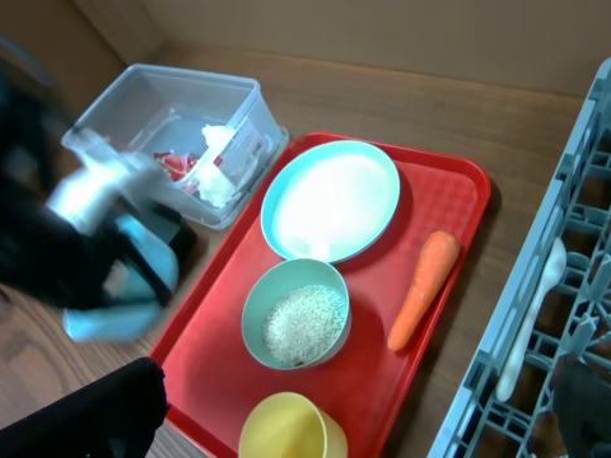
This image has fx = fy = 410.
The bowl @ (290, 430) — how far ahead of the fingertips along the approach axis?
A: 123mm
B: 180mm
B
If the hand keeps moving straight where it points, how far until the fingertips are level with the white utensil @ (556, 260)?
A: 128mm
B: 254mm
B
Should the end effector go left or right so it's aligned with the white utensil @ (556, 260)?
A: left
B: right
B
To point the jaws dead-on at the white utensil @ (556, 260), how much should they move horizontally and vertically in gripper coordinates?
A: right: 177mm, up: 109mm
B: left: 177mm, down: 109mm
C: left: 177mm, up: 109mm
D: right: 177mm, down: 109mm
D
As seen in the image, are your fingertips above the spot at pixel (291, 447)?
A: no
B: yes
B
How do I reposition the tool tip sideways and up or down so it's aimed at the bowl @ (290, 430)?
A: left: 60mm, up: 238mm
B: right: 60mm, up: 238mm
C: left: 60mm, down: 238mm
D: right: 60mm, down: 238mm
C
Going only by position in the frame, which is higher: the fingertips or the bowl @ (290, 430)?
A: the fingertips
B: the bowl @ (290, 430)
A
